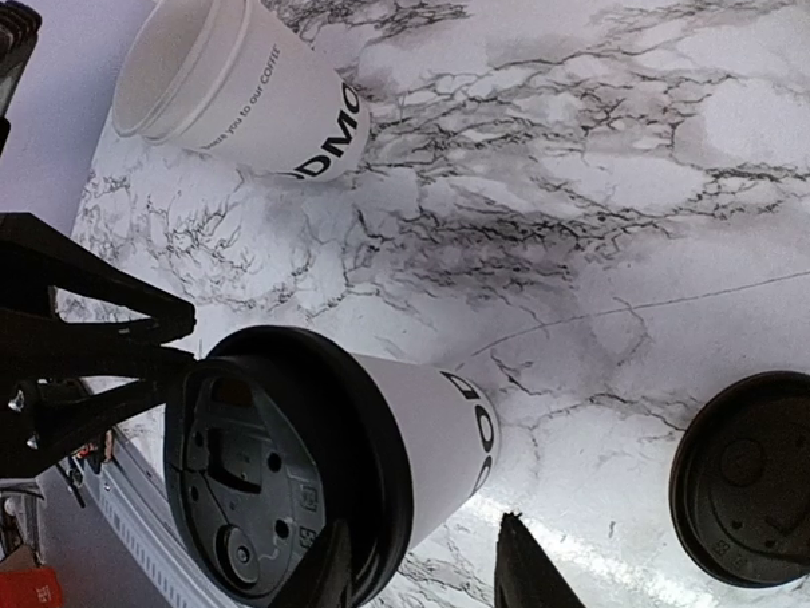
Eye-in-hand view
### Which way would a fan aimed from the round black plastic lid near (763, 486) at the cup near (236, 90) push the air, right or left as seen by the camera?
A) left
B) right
A) left

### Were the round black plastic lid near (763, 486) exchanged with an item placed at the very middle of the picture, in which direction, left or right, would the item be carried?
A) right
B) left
A) right

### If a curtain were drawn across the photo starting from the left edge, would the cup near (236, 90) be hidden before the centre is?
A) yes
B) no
A) yes

